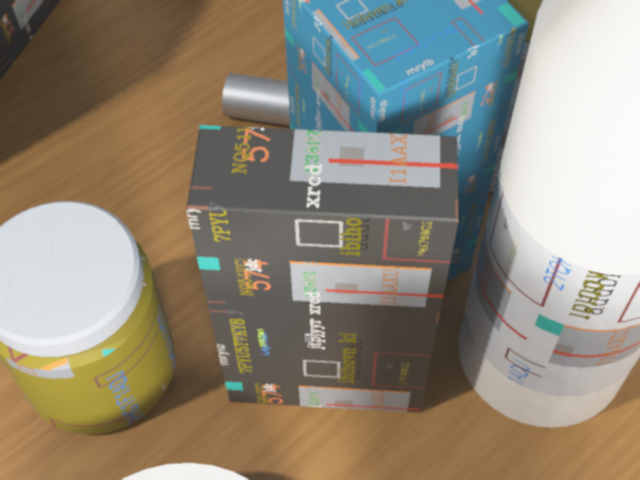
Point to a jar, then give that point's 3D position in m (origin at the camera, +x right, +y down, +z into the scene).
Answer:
(81,318), at (-0.102, 0.033, 0.420)

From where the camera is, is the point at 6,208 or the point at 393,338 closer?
the point at 393,338

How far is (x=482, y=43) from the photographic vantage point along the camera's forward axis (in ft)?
1.25

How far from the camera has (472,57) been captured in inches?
15.11

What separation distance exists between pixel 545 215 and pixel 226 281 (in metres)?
0.13

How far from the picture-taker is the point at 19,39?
63.1cm

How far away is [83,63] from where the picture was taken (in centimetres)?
63.4

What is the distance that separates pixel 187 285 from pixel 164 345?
6.6 cm

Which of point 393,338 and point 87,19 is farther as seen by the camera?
point 87,19

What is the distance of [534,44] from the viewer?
329 mm

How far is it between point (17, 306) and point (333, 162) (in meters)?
0.16

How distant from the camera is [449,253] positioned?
37.1 centimetres

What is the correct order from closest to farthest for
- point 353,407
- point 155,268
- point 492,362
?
point 492,362
point 353,407
point 155,268

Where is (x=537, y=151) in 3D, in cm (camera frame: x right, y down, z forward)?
(7.6, -3.1, 34.6)

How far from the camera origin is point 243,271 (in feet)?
1.29

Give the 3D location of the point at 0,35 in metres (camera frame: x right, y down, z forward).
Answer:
(-0.198, -0.126, 0.610)

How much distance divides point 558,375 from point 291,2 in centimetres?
20.4

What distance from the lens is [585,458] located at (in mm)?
492
